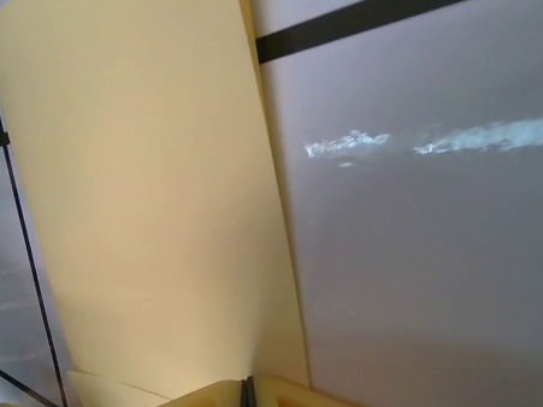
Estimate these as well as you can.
Tell me how far into the scene the surface at [361, 207] sits, measured from the camera. A rough figure will do. Say it as you would aloud.

seven centimetres

The surface at [235, 30] — depth? A rough figure will do. Say it as you would aloud.

eight centimetres

Estimate depth: the surface at [200, 122]. A rough figure will do. Say it as you would aloud.

nine centimetres

What's the as-the-crow-flies distance from the surface at [235, 30] to the surface at [343, 344]? A rough figure will do. Say it as you would aloud.

five centimetres

Does the camera see the surface at [88, 234] from a shorter distance than the surface at [499, 77]? True or false?

false

